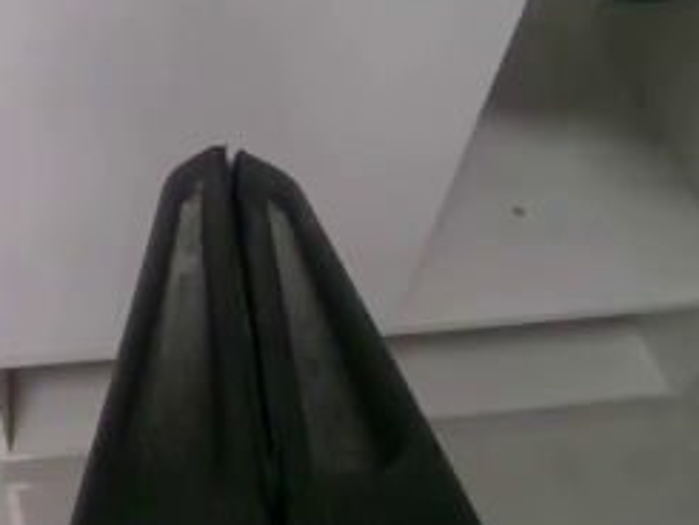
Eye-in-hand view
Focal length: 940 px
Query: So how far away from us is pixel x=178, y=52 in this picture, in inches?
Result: 12.3
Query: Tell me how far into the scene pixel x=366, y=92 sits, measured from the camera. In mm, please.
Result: 354
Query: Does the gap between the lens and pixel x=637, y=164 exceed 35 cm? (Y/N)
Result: Y.
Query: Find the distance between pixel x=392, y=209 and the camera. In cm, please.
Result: 42.0
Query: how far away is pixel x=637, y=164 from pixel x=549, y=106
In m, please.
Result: 0.062
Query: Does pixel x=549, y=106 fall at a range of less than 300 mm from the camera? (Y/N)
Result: N.
